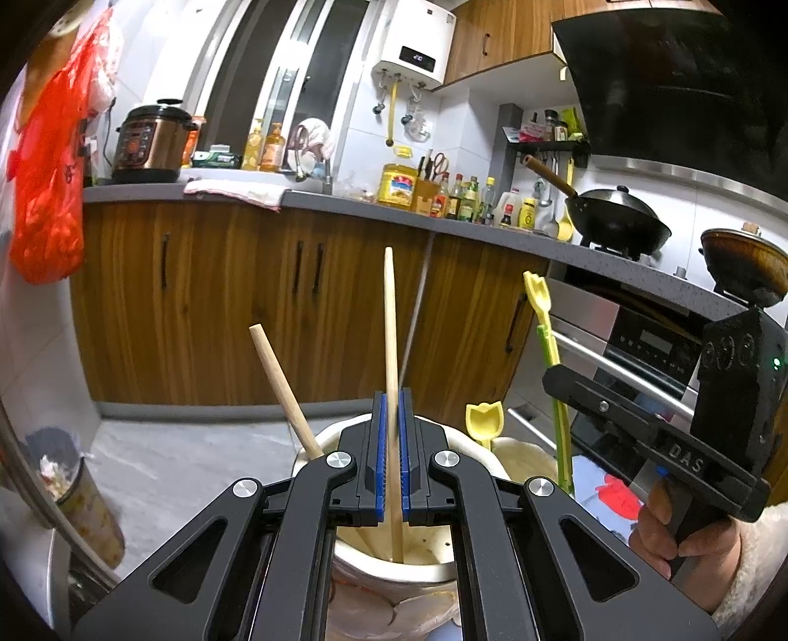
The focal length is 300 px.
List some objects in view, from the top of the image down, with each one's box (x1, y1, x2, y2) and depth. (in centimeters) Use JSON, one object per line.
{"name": "dish soap bottle", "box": [241, 118, 263, 171], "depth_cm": 111.4}
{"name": "dish soap bottle", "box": [259, 123, 286, 173], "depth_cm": 117.4}
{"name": "black wok", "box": [524, 156, 672, 260], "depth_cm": 60.9}
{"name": "yellow jar", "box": [378, 163, 418, 210], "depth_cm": 126.5}
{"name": "sauce bottle", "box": [429, 172, 449, 217], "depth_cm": 125.1}
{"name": "sauce bottle", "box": [446, 174, 463, 220], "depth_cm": 120.0}
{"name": "yellow jar", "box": [517, 198, 536, 230], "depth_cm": 121.1}

